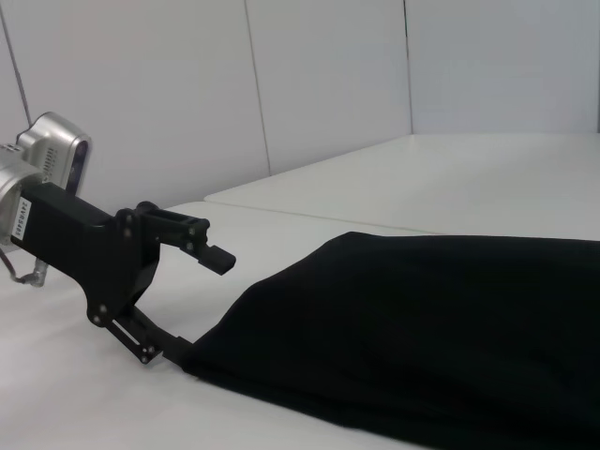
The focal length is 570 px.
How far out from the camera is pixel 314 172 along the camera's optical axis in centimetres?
104.1

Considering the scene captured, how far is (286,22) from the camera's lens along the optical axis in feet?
3.437

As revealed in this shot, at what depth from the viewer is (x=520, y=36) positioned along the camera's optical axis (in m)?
1.047

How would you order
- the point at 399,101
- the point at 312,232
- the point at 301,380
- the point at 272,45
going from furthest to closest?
the point at 399,101, the point at 272,45, the point at 312,232, the point at 301,380

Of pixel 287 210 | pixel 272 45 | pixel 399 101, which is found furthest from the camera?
pixel 399 101

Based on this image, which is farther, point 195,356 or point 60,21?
point 60,21

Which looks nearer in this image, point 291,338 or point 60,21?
point 291,338

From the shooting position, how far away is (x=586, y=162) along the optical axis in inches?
32.27

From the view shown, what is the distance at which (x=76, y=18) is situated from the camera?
0.823 m

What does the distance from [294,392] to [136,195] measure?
2.172ft

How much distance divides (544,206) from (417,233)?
0.515 feet

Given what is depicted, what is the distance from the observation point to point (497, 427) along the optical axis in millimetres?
290

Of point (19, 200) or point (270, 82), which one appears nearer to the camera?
point (19, 200)

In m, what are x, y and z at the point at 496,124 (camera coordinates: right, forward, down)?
(0.380, 1.140, -0.204)

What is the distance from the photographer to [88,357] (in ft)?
1.374

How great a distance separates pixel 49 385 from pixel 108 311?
7.0 centimetres

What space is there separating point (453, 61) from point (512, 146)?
25.7 cm

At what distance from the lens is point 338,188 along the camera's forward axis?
34.34 inches

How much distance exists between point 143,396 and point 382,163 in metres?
0.751

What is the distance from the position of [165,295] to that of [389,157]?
65.5 centimetres

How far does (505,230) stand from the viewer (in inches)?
22.77

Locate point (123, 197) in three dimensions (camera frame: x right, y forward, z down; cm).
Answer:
(-29.1, 91.1, -4.7)

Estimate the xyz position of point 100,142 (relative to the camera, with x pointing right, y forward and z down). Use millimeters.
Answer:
(-313, 874, -129)
